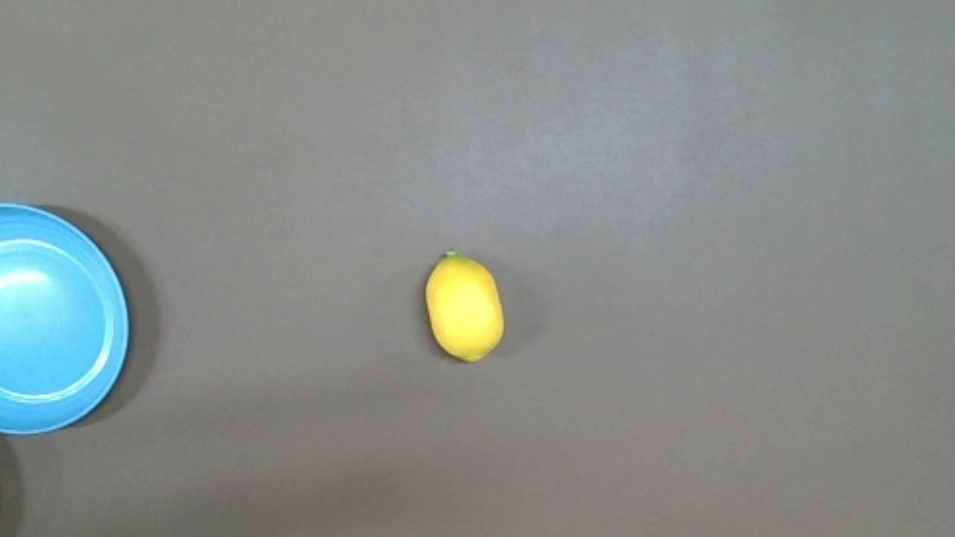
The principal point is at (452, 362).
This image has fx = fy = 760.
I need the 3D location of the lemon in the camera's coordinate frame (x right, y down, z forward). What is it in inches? (0.3, -2.1, 23.7)
